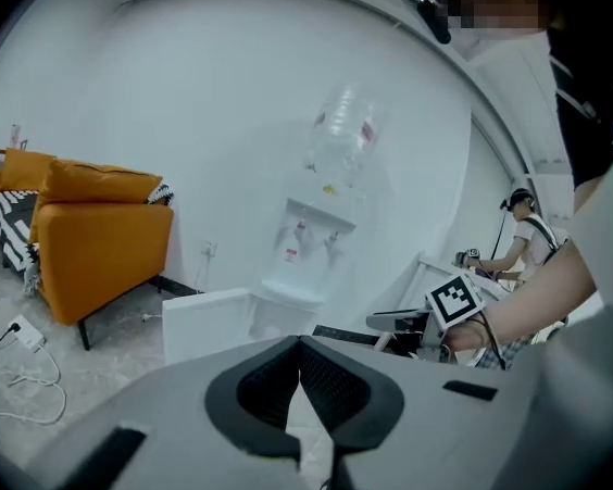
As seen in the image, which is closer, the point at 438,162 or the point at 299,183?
the point at 299,183

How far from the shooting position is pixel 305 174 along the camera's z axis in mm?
496

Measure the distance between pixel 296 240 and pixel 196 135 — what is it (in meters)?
0.851

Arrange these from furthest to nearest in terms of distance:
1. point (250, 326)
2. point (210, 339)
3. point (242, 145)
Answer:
1. point (242, 145)
2. point (250, 326)
3. point (210, 339)

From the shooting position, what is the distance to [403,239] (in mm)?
1009

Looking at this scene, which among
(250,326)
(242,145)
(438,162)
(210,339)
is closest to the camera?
(210,339)

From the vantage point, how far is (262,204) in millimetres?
842

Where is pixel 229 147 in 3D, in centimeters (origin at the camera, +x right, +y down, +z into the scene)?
(-40.2, -53.3, 76.5)

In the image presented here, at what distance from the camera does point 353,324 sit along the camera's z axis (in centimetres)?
107.6

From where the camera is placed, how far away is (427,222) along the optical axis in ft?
3.342

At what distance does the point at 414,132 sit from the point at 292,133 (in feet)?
2.700

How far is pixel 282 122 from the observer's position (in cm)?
78.1

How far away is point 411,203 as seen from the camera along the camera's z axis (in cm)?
97.4

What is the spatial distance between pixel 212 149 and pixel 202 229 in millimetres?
449

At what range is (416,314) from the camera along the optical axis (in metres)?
0.226

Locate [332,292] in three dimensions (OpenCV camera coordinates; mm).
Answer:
(95, 175, 583)

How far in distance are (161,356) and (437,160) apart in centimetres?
195.1

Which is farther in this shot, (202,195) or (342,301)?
(342,301)

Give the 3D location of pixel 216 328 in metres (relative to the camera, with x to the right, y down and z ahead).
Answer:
(-0.312, 0.290, 0.482)

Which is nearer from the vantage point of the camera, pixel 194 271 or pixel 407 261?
pixel 194 271

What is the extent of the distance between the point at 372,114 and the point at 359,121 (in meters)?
0.090

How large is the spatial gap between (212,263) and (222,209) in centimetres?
31.6

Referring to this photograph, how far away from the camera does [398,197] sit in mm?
953
